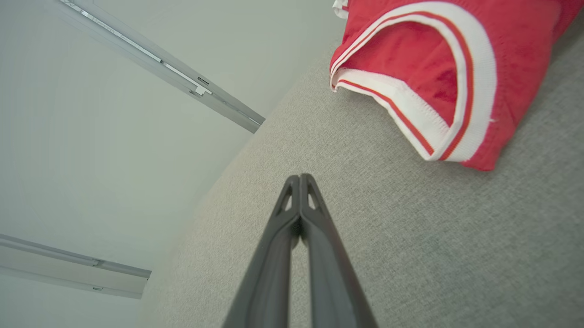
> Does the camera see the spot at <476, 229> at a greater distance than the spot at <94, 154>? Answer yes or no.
no
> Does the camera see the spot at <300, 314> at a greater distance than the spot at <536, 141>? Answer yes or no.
yes
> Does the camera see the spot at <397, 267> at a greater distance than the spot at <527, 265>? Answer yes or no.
yes
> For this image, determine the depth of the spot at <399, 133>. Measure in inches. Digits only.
7.1
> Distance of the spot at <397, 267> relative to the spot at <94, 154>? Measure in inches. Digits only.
37.2
